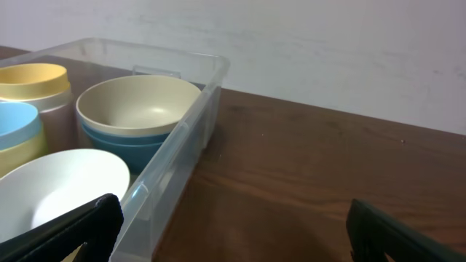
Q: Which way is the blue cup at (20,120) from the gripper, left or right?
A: left
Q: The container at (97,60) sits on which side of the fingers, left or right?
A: left
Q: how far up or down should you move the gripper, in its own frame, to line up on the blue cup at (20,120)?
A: down by 25 millimetres
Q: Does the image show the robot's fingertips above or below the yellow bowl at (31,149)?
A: below
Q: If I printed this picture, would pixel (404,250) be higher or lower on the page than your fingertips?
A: lower
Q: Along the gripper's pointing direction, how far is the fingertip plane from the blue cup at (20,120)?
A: 163 millimetres
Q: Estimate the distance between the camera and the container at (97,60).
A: 428 millimetres
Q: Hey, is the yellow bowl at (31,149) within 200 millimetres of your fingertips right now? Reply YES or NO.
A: NO
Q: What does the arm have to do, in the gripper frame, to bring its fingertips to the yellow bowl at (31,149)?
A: left by 212 millimetres, down by 51 millimetres, forward by 144 millimetres
